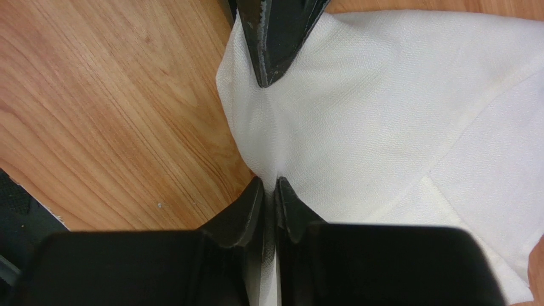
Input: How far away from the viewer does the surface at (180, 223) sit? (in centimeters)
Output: 14 centimeters or so.
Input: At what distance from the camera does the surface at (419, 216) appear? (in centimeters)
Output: That's 19 centimeters.
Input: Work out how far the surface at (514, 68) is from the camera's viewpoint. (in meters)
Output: Depth: 0.18 meters.
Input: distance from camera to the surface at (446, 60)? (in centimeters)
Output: Depth: 17 centimeters.
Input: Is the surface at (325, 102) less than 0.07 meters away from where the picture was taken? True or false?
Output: false
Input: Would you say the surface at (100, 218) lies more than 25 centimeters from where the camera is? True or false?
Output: false
